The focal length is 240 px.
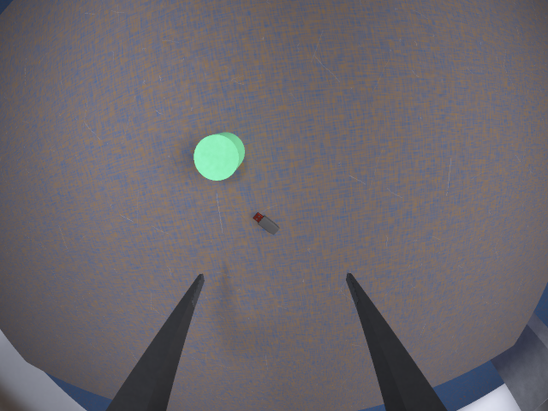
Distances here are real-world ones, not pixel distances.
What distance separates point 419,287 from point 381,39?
0.956 feet

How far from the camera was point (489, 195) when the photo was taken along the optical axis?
0.224 metres

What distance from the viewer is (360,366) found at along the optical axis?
32.7cm

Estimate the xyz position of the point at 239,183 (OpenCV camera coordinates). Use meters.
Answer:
(-0.032, -0.020, 0.226)

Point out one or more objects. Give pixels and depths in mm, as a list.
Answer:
- plug [266,223]: 233 mm
- cylinder [218,156]: 182 mm

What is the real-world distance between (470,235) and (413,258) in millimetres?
93

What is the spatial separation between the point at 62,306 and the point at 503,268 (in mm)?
773

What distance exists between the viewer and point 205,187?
0.227 meters

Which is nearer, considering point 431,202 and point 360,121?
point 360,121

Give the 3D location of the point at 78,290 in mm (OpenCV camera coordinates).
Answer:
(-313, 137, 286)

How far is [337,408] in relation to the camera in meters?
0.390

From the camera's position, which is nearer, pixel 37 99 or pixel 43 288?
pixel 37 99

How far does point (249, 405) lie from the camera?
0.382 m

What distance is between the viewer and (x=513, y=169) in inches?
8.30

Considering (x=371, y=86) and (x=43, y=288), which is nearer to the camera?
(x=371, y=86)

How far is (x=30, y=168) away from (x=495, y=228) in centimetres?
65.5

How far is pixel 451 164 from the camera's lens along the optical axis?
0.214 metres

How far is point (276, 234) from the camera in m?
0.243
